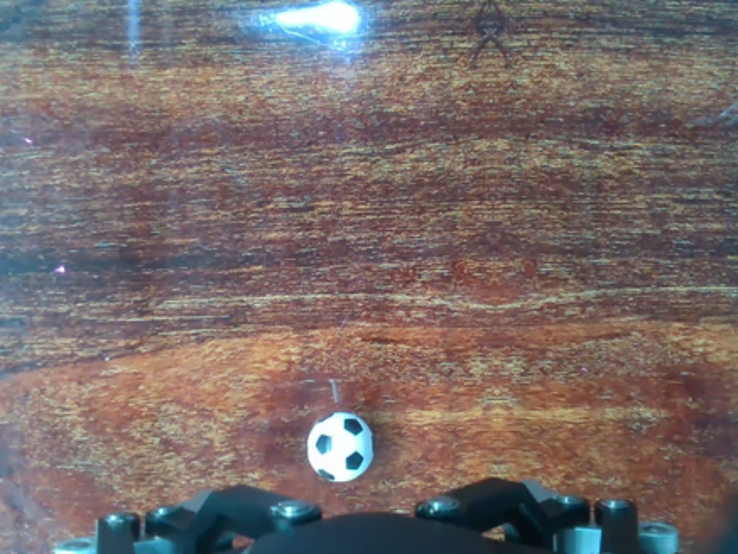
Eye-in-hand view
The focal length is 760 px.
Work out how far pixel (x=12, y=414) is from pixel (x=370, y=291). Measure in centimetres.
approx. 20.7 centimeters

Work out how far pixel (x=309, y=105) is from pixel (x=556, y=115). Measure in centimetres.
approx. 13.8 centimeters

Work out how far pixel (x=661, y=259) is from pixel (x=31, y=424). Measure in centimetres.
approx. 36.0 centimeters

